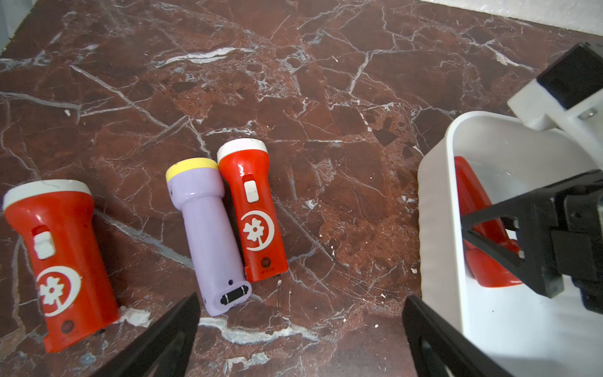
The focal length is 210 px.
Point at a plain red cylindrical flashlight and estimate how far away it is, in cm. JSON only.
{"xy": [243, 160], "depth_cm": 18.8}
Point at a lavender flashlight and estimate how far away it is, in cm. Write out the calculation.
Location: (195, 186)
Opposite edges: (187, 159), (233, 305)
Span in pixels = sqrt((233 - 187)^2 + (305 - 159)^2) = 153 px
Physical span: about 11.7 cm
Depth = focal length * physical span / span in pixels = 210 * 11.7 / 153 = 16.1 cm
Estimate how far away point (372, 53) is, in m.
0.31
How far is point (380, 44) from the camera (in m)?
0.32
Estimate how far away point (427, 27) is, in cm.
34.4
